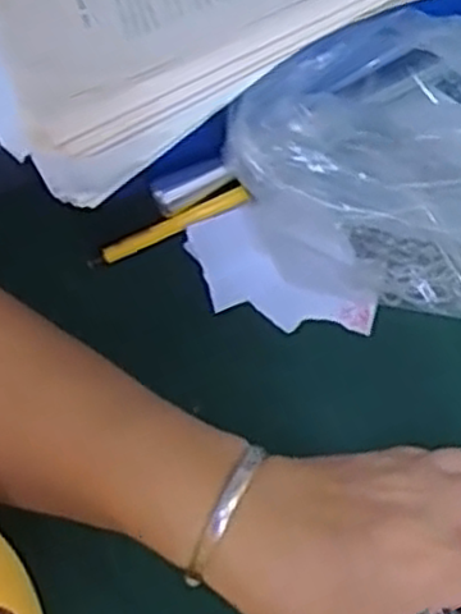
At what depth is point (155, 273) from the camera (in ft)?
1.526

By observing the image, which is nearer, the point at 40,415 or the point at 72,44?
the point at 40,415

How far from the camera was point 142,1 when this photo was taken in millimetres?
396

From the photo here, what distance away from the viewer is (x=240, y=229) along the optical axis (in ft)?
1.500

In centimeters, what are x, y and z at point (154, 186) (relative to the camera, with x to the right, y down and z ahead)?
(-4.0, -6.5, 45.8)

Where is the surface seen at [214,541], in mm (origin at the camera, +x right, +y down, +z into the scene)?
(-5, 84, 331)

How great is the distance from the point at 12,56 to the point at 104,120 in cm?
7.9

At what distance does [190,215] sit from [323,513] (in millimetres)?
194

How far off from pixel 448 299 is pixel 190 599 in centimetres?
18.2

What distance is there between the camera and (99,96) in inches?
14.81

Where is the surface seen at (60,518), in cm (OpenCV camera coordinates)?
(-7.0, 8.7, 38.8)

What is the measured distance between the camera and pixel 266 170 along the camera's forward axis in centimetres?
39.8

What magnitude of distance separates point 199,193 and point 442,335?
0.149m

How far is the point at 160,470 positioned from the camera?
347 mm

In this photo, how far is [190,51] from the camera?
1.215ft

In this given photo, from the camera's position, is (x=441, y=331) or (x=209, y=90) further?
(x=441, y=331)

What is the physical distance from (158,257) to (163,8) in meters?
0.136

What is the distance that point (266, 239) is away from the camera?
45.1cm

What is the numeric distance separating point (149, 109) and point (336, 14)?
9.3cm

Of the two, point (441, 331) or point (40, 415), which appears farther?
point (441, 331)

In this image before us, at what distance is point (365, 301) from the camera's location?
1.430ft
